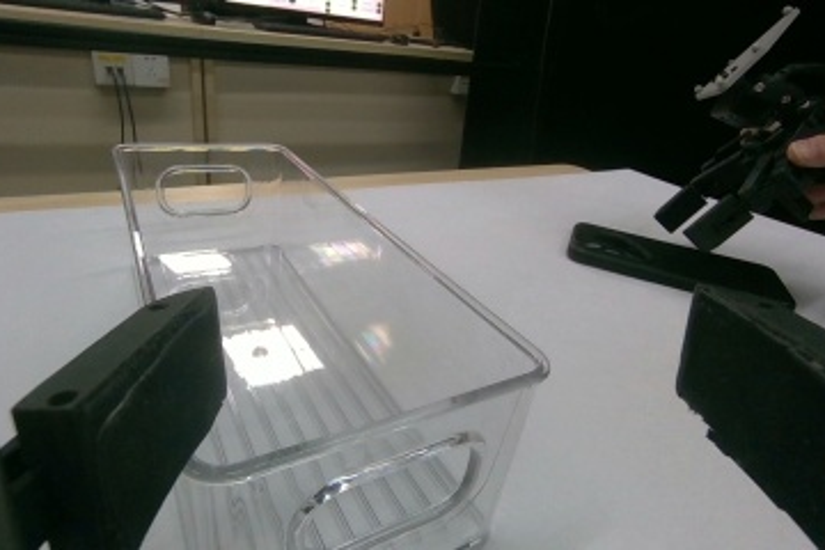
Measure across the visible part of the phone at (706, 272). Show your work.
Real span ≈ 17.1 cm
Opposite edges: (569, 240), (790, 293)
Apparent span = sqrt((790 - 569)^2 + (293 - 240)^2) = 227 px
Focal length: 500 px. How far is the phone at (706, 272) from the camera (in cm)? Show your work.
Distance = focal length * real span / apparent span = 500 * 17.1 / 227 = 37.7 cm
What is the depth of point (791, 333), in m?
0.072
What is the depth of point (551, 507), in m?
0.188
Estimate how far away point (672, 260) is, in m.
0.400
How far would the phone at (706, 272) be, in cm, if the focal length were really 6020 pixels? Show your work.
Distance = focal length * real span / apparent span = 6020 * 17.1 / 227 = 453.5 cm
